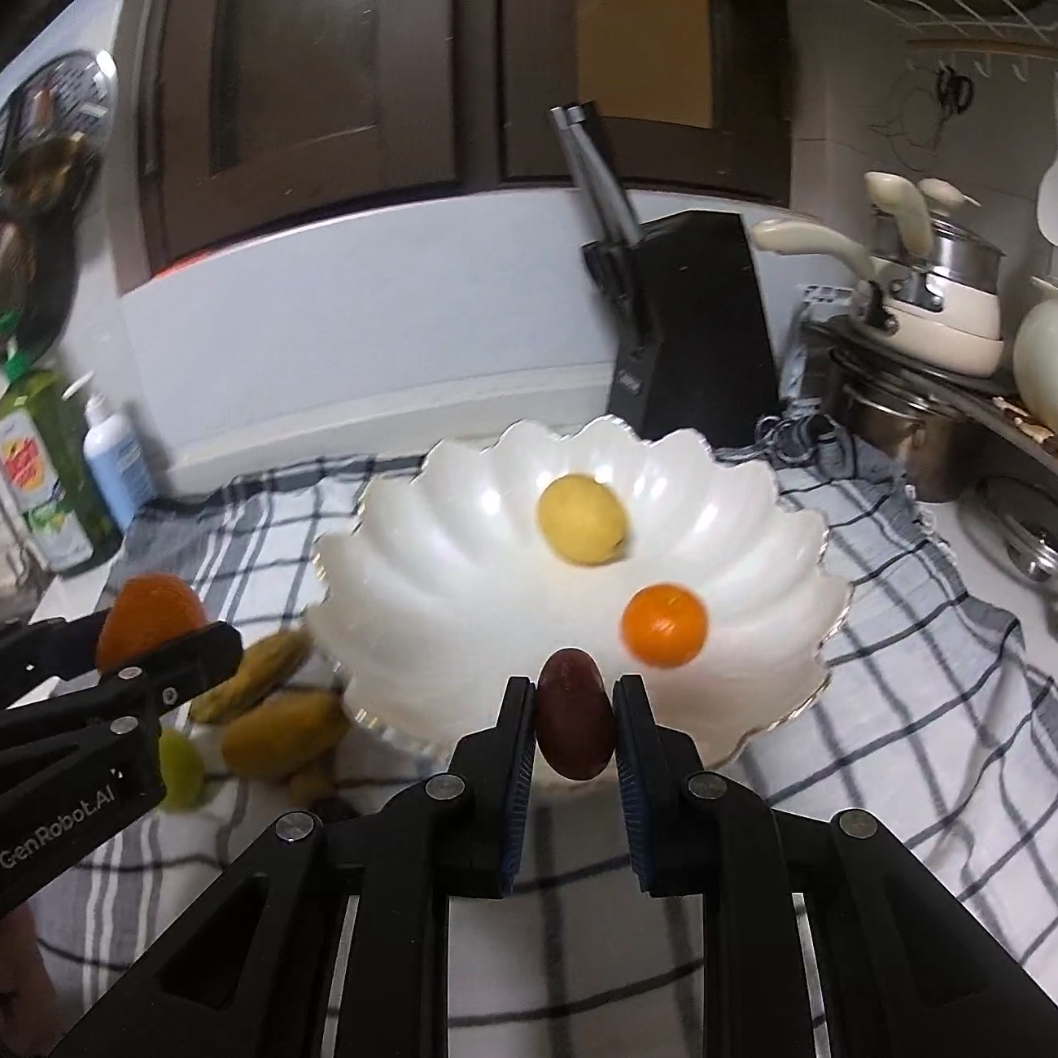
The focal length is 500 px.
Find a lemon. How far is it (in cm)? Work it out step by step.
Position in the image: (581, 516)
Edges: (558, 478), (607, 560)
Size in pixels = sqrt((607 - 558)^2 + (560 - 478)^2) = 96 px
Real size ≈ 6.2 cm
Distance from the camera = focal length * real size / size in pixels = 500 * 6.2 / 96 = 32.3 cm
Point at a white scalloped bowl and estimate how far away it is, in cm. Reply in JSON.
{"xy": [450, 596], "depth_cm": 31.5}
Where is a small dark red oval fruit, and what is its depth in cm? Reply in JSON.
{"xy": [572, 721], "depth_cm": 11.2}
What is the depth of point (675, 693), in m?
0.251
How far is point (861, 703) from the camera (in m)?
0.248
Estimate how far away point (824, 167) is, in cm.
40.2
